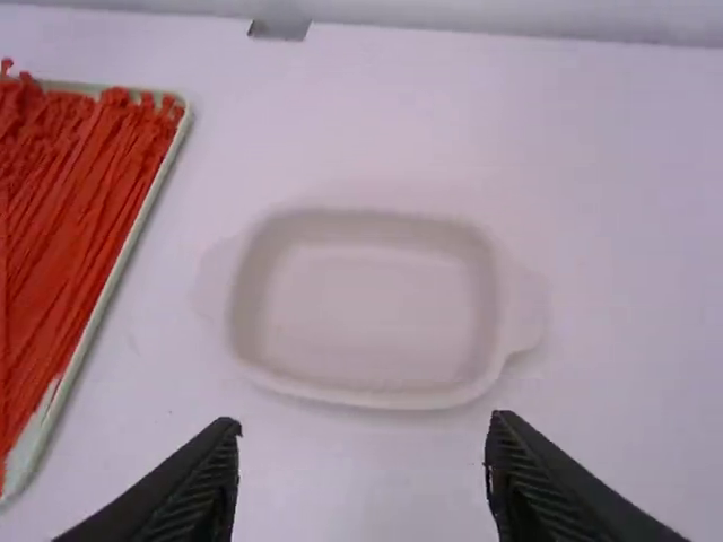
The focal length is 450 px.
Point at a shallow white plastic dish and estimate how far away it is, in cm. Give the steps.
Pixel: (373, 309)
Edge pixels: (231, 295), (543, 325)
Span in pixels = sqrt((543 - 231)^2 + (325 - 295)^2) = 313 px
Real span: about 21.6 cm
Depth = focal length * real span / span in pixels = 450 * 21.6 / 313 = 31.1 cm
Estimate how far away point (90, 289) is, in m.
0.35
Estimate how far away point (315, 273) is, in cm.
35.0
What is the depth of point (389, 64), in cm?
44.9
